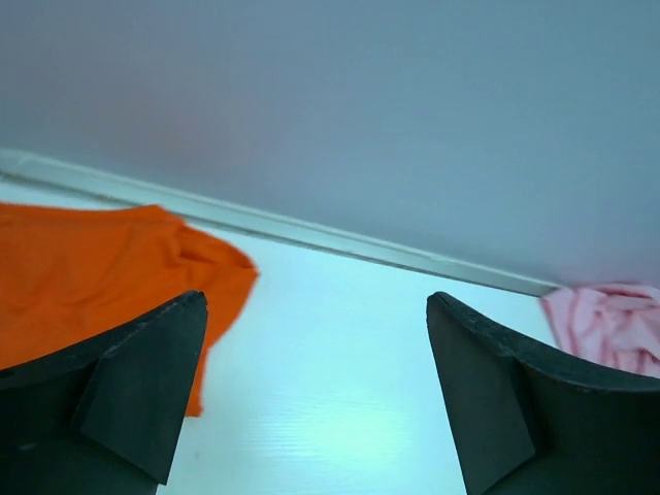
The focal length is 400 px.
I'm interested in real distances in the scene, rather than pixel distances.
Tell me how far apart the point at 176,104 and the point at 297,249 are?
0.224 metres

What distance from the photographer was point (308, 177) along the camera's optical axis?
449 millimetres

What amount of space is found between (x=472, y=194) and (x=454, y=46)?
0.206 meters

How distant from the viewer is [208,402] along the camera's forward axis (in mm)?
408

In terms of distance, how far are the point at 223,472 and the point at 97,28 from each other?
0.395 metres

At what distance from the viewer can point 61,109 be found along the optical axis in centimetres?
36.6

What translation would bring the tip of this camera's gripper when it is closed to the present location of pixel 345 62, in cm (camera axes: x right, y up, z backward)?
(1.6, 16.2, -15.8)

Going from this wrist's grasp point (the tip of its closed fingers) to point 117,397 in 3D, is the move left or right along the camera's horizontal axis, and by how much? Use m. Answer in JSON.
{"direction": "left", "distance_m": 0.041}

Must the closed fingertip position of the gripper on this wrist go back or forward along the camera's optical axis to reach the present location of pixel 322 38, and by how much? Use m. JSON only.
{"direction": "forward", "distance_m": 0.140}

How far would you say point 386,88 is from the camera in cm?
32.8

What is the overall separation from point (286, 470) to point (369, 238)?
30.9cm

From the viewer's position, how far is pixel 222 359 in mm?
428

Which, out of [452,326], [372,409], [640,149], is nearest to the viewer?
[452,326]

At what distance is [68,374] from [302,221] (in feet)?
1.534

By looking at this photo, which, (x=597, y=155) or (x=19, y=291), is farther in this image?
(x=597, y=155)

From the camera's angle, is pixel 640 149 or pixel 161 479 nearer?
pixel 161 479

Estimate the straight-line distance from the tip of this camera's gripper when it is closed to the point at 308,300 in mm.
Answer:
350

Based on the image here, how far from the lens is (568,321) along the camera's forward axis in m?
0.678

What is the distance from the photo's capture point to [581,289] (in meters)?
0.713

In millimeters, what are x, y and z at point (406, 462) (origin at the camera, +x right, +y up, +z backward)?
(87, -247, -473)

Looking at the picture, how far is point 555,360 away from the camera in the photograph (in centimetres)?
8.1

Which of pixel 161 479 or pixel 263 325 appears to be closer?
pixel 161 479

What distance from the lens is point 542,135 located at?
372 millimetres

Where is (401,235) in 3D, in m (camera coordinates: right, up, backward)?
(0.097, 0.025, -0.568)

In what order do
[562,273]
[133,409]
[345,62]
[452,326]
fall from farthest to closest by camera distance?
[562,273] → [345,62] → [452,326] → [133,409]

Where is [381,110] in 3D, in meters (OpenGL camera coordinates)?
(0.042, 0.125, -0.352)

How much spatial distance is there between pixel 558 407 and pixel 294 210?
1.531ft
